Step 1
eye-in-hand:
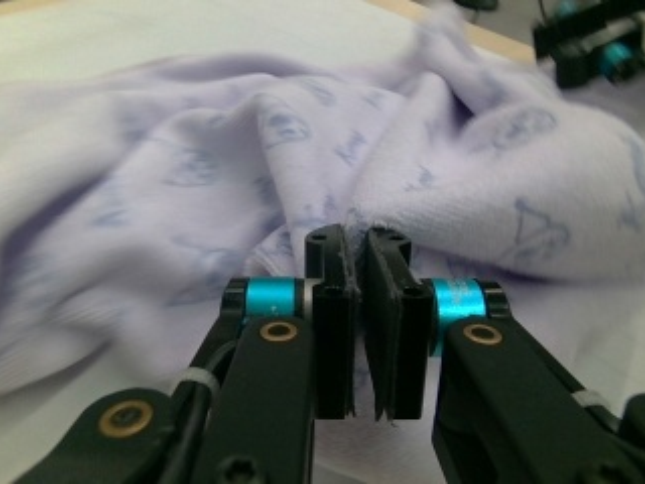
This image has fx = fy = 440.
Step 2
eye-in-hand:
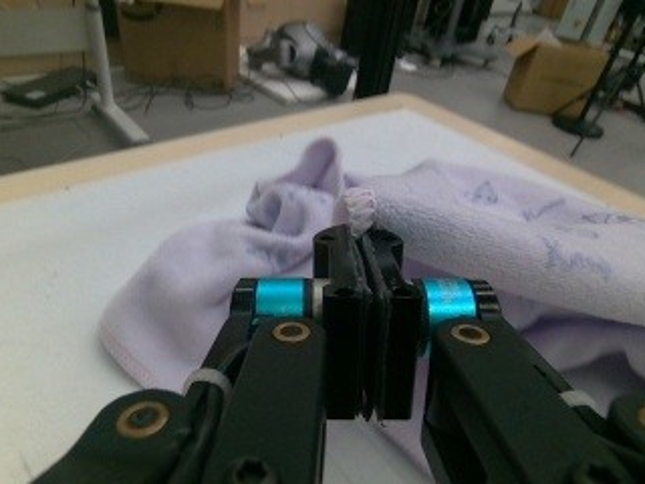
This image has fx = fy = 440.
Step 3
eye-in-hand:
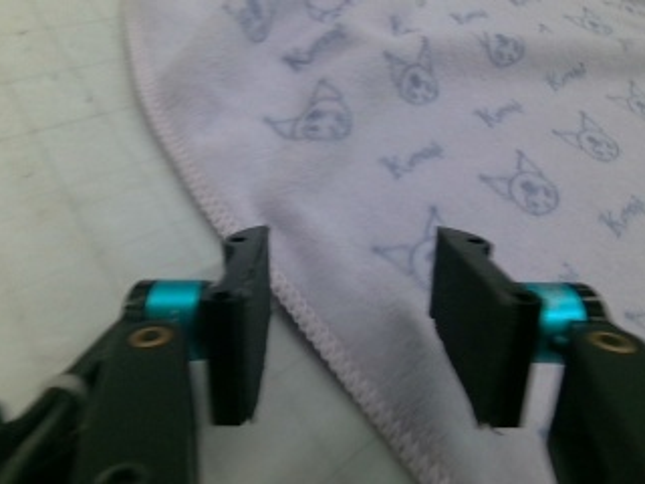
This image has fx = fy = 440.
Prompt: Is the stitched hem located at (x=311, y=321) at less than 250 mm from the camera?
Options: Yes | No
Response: Yes

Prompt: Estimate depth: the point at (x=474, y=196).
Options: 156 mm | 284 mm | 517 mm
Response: 156 mm

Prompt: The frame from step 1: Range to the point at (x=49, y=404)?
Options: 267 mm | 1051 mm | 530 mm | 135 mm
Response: 135 mm

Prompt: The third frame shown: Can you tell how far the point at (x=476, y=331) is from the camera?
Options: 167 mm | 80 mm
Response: 80 mm

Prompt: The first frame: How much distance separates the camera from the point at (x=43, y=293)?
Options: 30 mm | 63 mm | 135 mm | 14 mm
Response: 135 mm

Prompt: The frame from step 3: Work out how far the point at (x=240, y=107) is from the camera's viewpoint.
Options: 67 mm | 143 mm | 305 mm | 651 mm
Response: 143 mm

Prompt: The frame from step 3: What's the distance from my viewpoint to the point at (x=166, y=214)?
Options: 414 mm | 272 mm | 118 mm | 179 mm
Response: 118 mm

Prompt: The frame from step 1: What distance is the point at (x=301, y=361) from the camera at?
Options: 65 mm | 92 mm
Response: 65 mm

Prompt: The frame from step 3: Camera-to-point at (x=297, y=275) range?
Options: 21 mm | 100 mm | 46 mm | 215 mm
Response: 100 mm

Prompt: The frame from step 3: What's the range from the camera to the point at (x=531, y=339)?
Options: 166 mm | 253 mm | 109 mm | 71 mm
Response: 71 mm

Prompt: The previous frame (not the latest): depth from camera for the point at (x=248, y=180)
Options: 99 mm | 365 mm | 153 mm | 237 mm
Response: 365 mm

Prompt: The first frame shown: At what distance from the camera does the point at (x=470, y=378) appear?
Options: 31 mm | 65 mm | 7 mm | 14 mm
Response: 65 mm

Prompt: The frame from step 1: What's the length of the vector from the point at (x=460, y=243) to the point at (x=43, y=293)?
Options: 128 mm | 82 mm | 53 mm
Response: 128 mm

